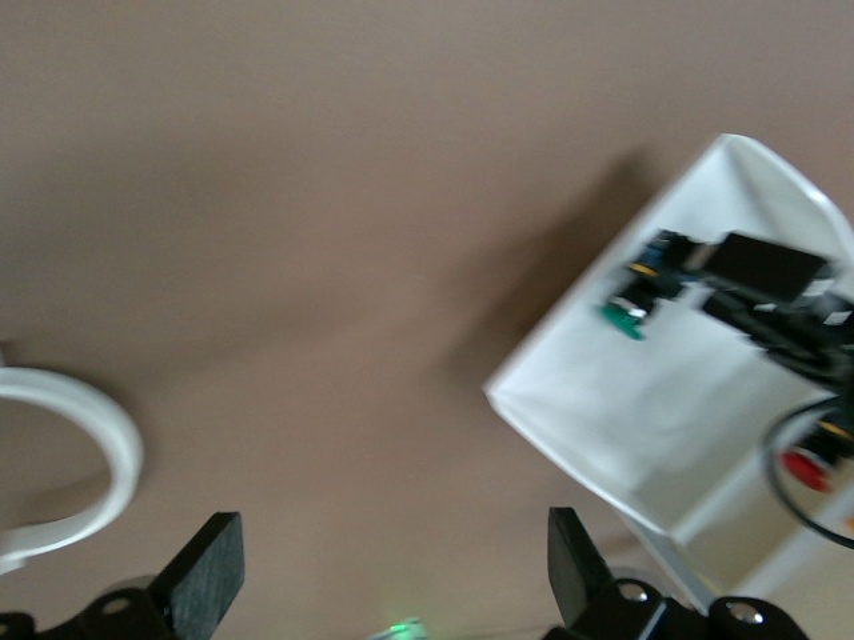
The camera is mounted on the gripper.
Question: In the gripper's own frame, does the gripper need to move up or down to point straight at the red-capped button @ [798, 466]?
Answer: down

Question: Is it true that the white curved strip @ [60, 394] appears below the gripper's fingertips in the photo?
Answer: no

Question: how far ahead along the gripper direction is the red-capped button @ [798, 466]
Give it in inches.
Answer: 9.3

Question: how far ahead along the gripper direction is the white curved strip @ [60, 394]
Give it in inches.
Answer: 7.9

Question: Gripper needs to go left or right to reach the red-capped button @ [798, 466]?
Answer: right

